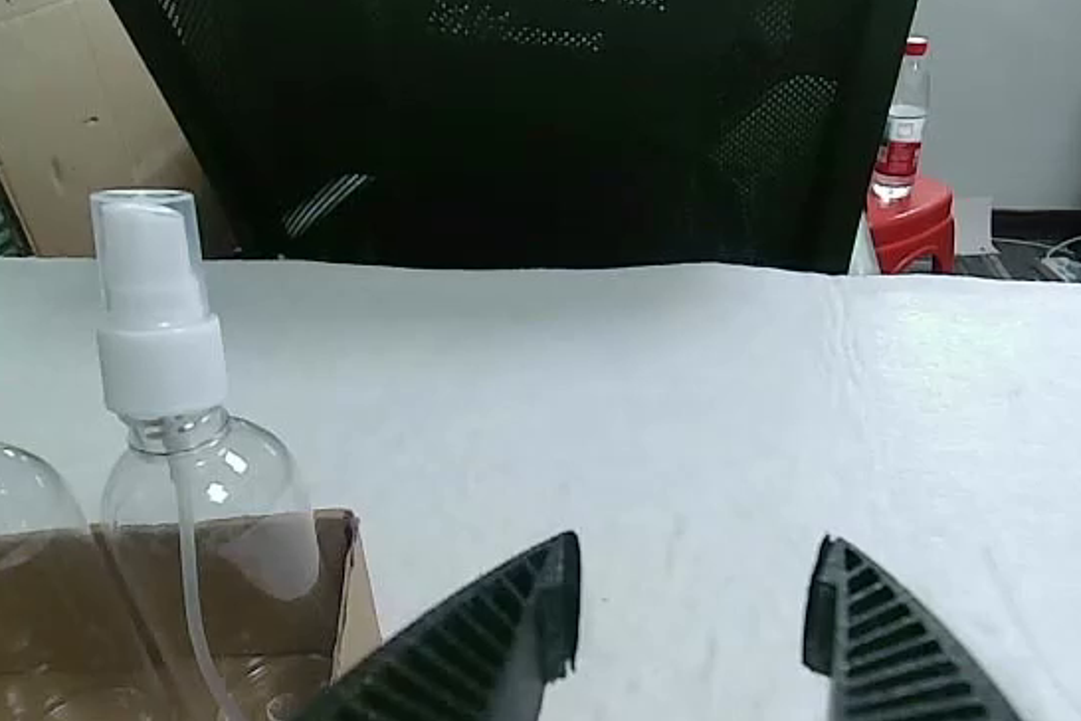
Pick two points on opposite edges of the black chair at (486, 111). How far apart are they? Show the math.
Actual size ≈ 45.6 cm
Edges: (173, 111), (887, 111)
Apparent size = 887 - 173 = 714 px
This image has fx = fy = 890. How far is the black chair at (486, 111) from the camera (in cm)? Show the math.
Distance = focal length * actual size / apparent size = 890 * 45.6 / 714 = 56.8 cm
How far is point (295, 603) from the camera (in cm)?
21.9
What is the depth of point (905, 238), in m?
1.306
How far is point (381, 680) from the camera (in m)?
0.098
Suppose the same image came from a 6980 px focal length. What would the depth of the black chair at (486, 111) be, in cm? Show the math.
Distance = focal length * actual size / apparent size = 6980 * 45.6 / 714 = 445.8 cm
